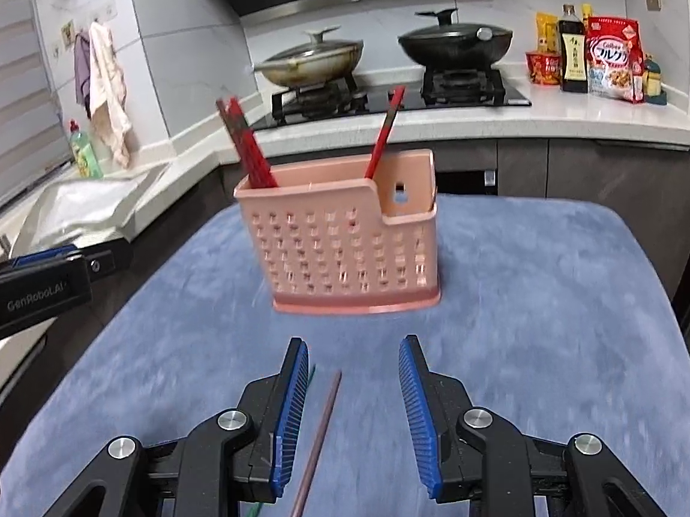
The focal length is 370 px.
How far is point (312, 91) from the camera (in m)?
1.066
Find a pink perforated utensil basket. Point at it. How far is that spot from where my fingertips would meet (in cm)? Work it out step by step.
Where the fingertips would meet: at (356, 360), depth ≈ 12.9 cm
Pink perforated utensil basket: at (342, 243), depth ≈ 34.5 cm
Ahead = object depth - fingertip depth = 34.5 - 12.9 = 21.6 cm
Right of the fingertips ≈ -1.1 cm
Down from the fingertips ≈ -5.0 cm
Straight-line distance = sqrt(ahead^2 + right^2 + down^2) = sqrt(21.6^2 + (-1.1)^2 + (-5.0)^2) = 22.2 cm
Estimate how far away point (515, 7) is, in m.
0.978
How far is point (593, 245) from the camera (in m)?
0.408
